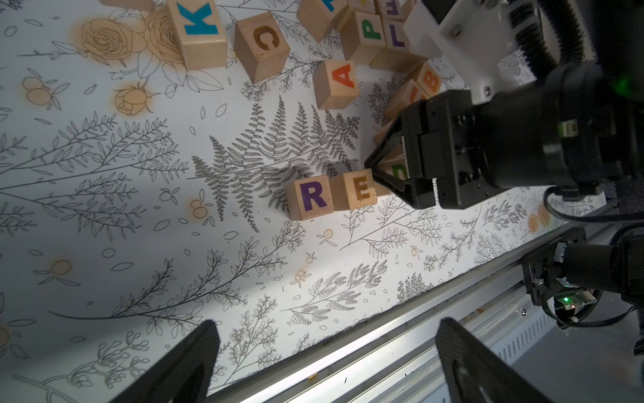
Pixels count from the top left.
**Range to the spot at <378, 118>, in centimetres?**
approximately 24.5 cm

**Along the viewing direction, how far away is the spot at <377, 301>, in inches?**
approximately 9.0 in

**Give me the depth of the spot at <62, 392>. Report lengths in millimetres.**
approximately 132 mm

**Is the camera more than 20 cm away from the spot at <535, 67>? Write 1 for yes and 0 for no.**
0

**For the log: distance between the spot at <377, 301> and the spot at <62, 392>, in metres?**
approximately 0.228 m

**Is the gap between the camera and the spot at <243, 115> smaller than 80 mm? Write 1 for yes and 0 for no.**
0

